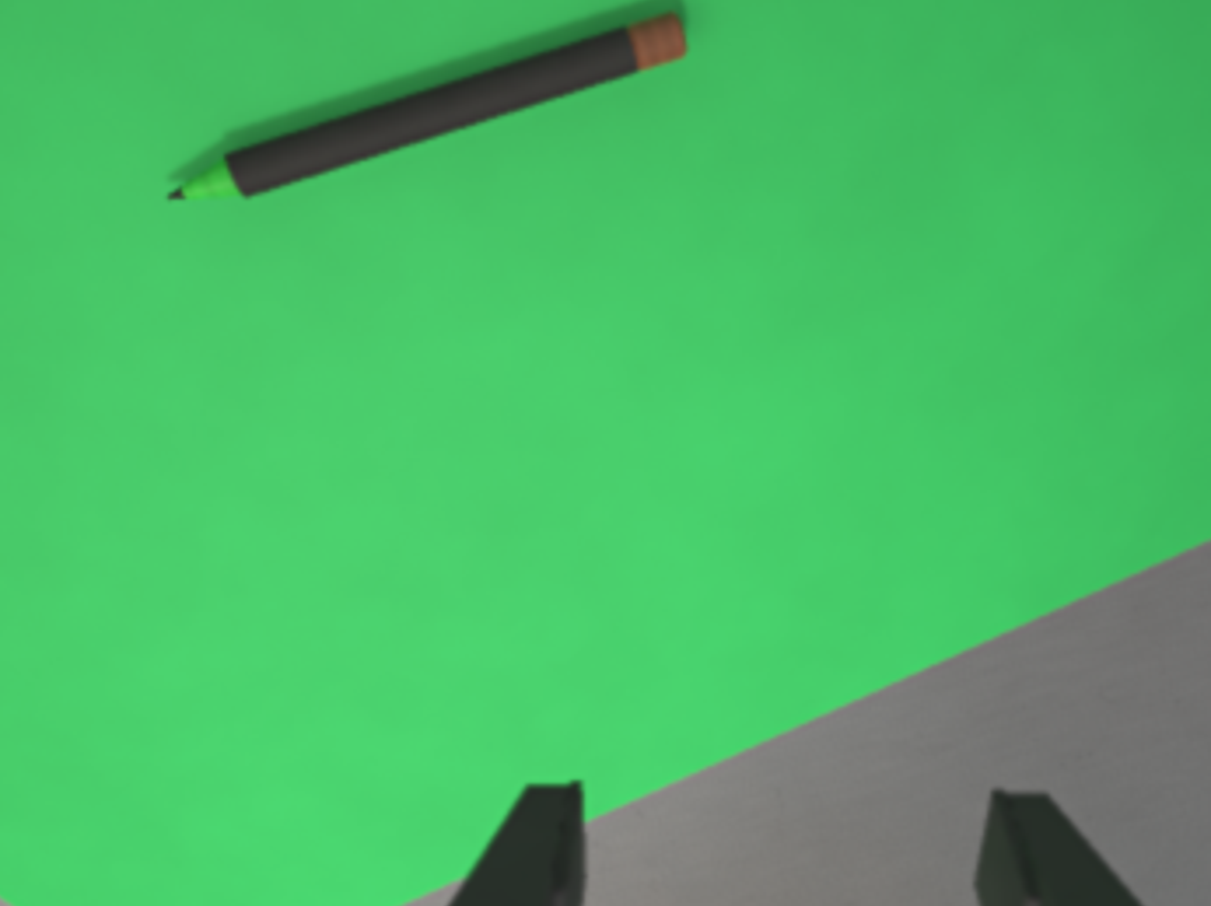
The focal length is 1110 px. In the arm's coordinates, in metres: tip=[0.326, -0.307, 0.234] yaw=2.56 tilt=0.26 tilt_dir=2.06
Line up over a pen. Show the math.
Pen: pixel (442, 110)
Going straight down, the gripper lands at: (572, 237)
Offset right in the image ≈ -0.027 m
Offset up in the image ≈ 0.032 m
Image right, in the arm's axes = (cos(yaw), sin(yaw)) = (cos(2.56), sin(2.56)) = (-0.836, 0.549)
Image up, in the arm's axes = (-sin(yaw), cos(yaw)) = (-0.549, -0.836)
Move = offset right × image right + offset up × image up = -0.027 × (-0.836, 0.549) + 0.032 × (-0.549, -0.836) = (0.005, -0.042) m
Target = tip + move = (0.326, -0.307) + (0.005, -0.042) = (0.331, -0.349) m
Length of the move = √(0.005² + (-0.042)²) = 0.042 m
Lined up before the move (within 0.02 m)? 0.042 ≥ 0.02, so no
